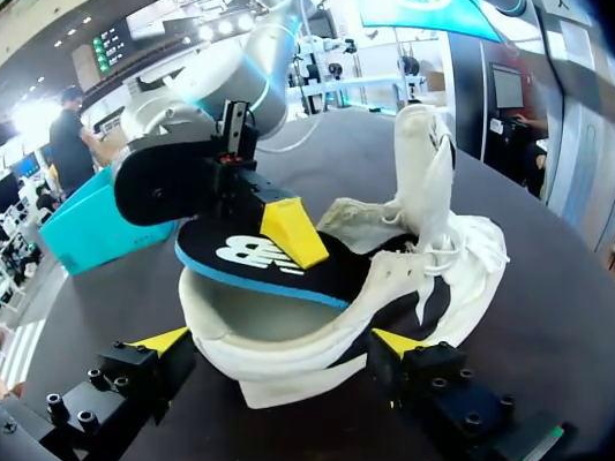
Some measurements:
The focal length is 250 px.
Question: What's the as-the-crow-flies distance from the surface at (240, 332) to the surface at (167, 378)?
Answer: Somewhere around 5.7 cm.

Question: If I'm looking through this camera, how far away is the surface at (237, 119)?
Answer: Estimated at 15.2 cm.

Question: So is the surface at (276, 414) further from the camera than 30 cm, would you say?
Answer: nope

